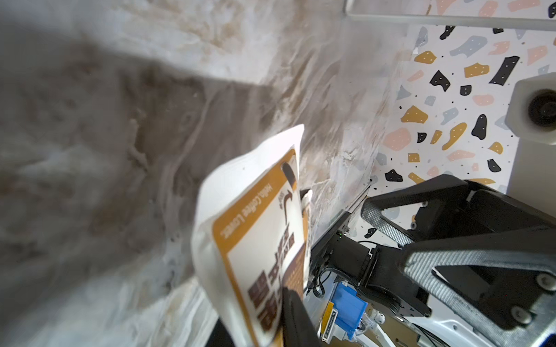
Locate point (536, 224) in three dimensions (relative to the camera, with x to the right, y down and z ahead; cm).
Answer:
(15.6, 2.8, 15.0)

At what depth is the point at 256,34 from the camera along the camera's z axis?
0.114 metres

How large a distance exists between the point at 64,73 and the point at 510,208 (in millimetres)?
236

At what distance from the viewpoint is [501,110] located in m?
0.510

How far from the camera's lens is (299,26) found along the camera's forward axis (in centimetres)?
14.0

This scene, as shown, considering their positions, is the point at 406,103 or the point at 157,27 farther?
the point at 406,103

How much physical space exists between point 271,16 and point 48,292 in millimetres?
141

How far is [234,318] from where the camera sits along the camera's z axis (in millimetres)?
70

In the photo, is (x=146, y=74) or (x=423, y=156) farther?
(x=423, y=156)

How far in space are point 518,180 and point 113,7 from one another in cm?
23.7

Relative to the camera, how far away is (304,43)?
15.2 centimetres

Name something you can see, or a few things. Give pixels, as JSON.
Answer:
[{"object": "brown-labelled bag", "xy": [253, 228]}]

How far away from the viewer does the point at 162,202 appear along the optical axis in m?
0.101

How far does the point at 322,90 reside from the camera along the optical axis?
198 millimetres

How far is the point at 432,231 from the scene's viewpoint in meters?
0.194

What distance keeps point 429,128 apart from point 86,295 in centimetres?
67.1

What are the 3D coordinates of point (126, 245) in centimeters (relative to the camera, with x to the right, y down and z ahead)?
(-6.3, 2.8, 9.2)

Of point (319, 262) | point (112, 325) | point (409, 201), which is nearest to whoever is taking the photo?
point (112, 325)
